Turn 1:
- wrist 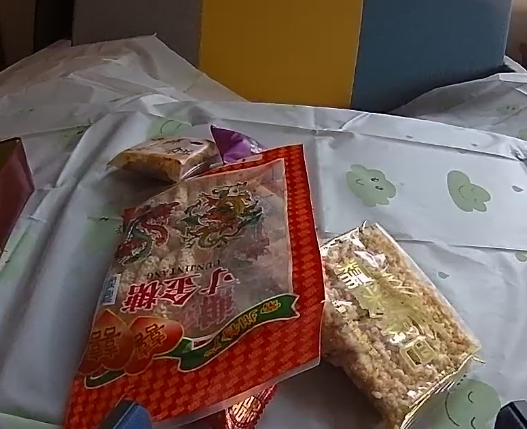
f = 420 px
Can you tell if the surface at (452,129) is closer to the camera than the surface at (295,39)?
yes
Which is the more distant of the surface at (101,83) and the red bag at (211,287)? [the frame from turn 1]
the surface at (101,83)
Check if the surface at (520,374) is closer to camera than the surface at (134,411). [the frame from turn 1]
no
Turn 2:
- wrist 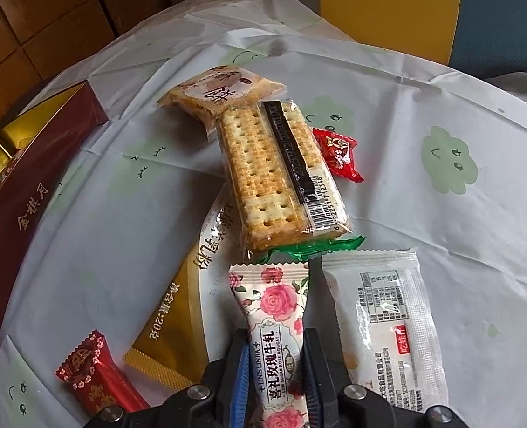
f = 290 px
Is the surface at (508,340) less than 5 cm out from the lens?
no
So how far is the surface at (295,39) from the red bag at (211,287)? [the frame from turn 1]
84.9 cm
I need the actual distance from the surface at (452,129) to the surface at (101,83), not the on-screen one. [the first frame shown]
49.6 cm
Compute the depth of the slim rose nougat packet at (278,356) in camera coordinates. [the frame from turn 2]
9.3 cm
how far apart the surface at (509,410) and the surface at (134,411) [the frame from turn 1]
9.9 cm
